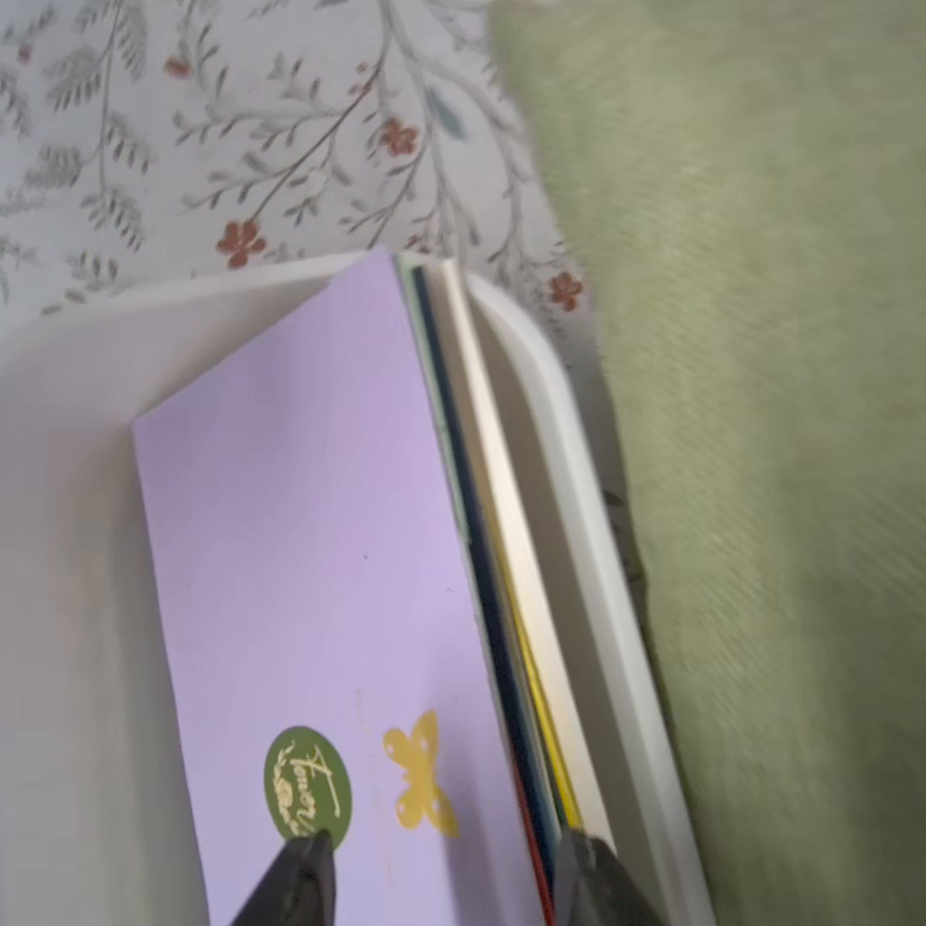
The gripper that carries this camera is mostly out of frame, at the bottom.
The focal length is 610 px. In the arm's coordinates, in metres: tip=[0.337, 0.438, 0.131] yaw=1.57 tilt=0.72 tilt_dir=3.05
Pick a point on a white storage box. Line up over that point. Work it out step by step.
White storage box: pixel (68, 919)
Where the gripper would land: (431, 821)
Error right in the image ≈ -0.091 m
Error up in the image ≈ -0.026 m
Image right, in the arm's axes = (cos(yaw), sin(yaw)) = (cos(1.57), sin(1.57)) = (0.001, 1.000)
Image up, in the arm's axes = (-sin(yaw), cos(yaw)) = (-1.000, 0.001)
Move = error right × image right + error up × image up = -0.091 × (0.001, 1.000) + (-0.026) × (-1.000, 0.001) = (0.026, -0.091) m
Goal = tip + move = (0.337, 0.438) + (0.026, -0.091) = (0.363, 0.347) m
Length of the move = √(0.026² + (-0.091)²) = 0.095 m
Already lined up (within 0.02 m)? 0.095 ≥ 0.02, so no
